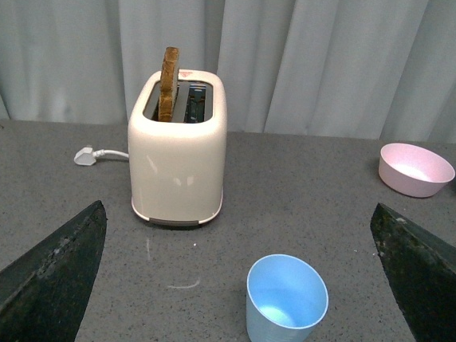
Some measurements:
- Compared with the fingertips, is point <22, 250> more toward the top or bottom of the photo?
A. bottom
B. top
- A
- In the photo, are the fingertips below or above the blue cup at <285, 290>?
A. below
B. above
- B
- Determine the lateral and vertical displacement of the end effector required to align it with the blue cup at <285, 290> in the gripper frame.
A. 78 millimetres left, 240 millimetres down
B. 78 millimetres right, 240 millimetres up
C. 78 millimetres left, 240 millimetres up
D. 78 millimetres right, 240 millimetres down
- D
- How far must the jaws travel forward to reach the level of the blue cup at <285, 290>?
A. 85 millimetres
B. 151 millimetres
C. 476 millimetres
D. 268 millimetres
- B
